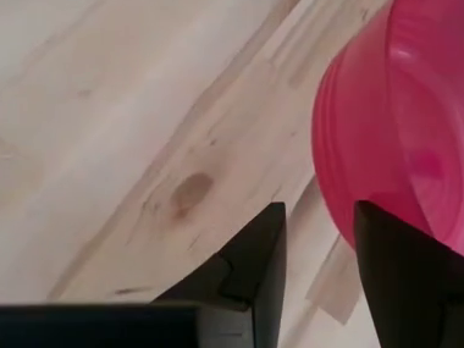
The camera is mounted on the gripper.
How far left/right must the TCP travel to sit in line with the red bowl at [447, 131]? No need to be exact. Tell me briefly. 6cm to the right to line up with the red bowl at [447, 131].
how far is the red bowl at [447, 131] in front of gripper along the direction its pointing
No need to be exact. Tell me briefly. About 7cm, forward only.
